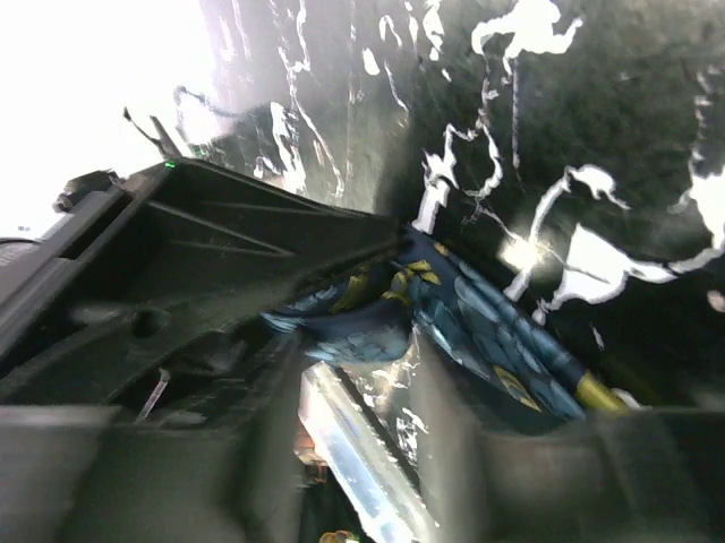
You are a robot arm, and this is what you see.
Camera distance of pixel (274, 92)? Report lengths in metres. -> 0.193 metres
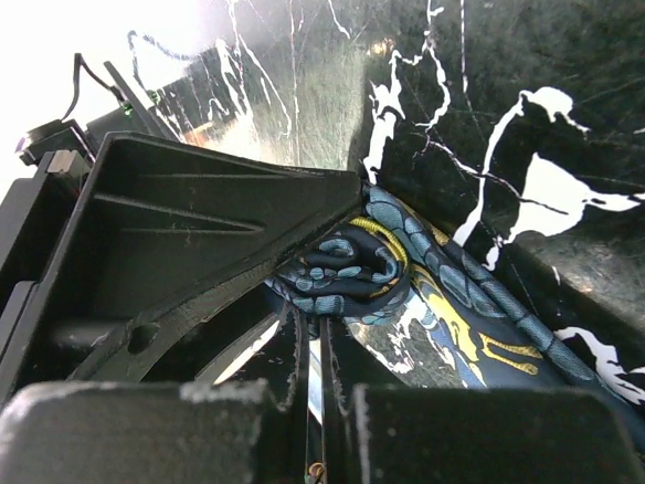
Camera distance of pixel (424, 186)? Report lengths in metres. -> 0.117 metres
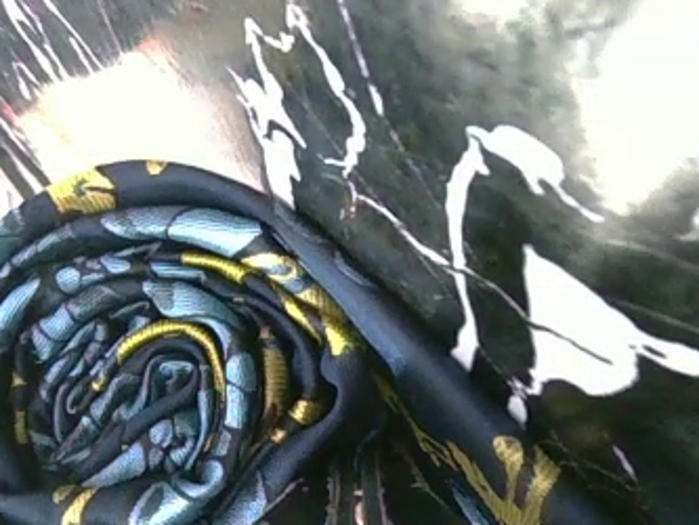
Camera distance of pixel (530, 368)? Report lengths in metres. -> 0.088 metres
